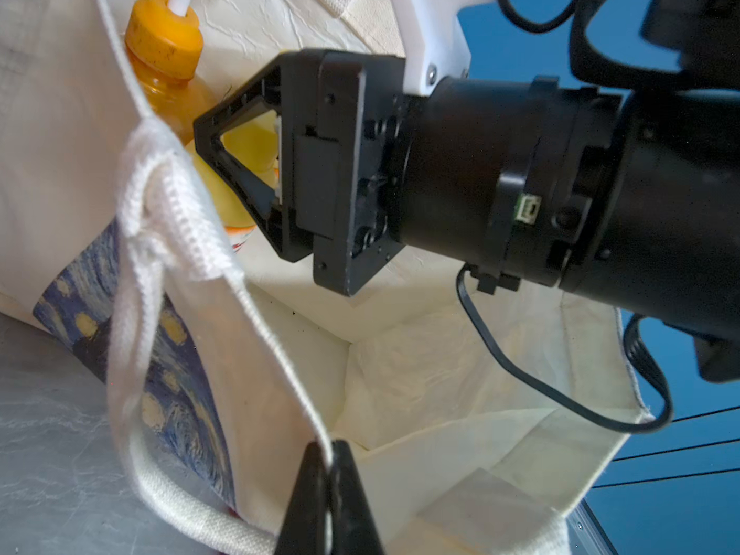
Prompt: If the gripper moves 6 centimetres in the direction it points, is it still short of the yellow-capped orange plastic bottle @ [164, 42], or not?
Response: yes

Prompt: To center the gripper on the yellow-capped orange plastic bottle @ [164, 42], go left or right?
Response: left

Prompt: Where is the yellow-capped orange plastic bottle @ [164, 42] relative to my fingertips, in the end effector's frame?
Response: left 8.2 centimetres, up 9.9 centimetres, forward 13.9 centimetres

